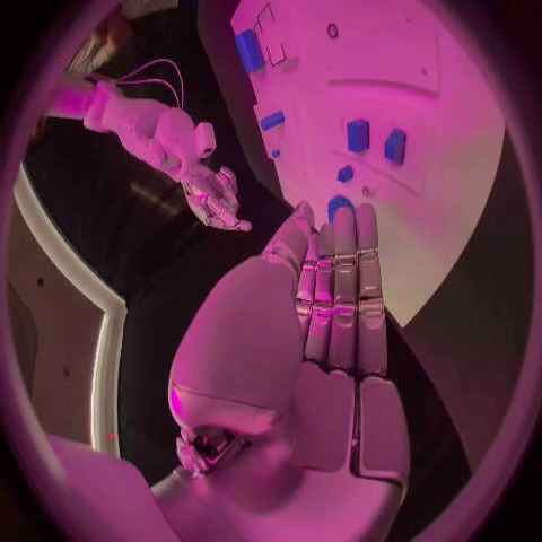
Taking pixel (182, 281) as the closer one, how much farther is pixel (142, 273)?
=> 8.3 in.
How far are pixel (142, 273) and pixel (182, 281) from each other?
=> 25.7 in.
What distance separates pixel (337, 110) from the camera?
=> 4.4 in.
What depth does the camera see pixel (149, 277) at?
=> 45.8 in.
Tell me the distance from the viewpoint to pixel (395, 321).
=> 7.2 in.
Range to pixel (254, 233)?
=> 34.8 in.
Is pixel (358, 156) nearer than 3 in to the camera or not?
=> No.
